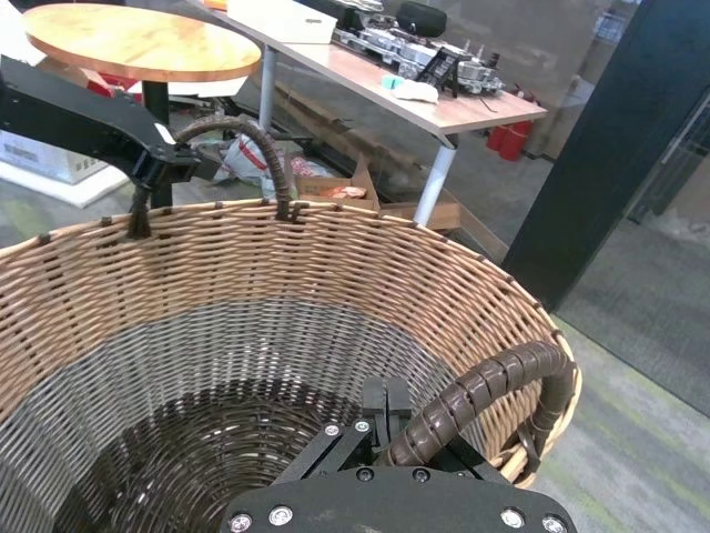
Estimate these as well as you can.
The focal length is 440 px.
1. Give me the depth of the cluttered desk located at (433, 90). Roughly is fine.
126 centimetres.
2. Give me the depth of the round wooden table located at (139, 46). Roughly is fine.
108 centimetres.
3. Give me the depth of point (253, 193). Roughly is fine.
204 centimetres.
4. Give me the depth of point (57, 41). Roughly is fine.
99 centimetres.
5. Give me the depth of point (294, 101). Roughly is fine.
263 centimetres.
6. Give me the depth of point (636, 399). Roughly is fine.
155 centimetres.
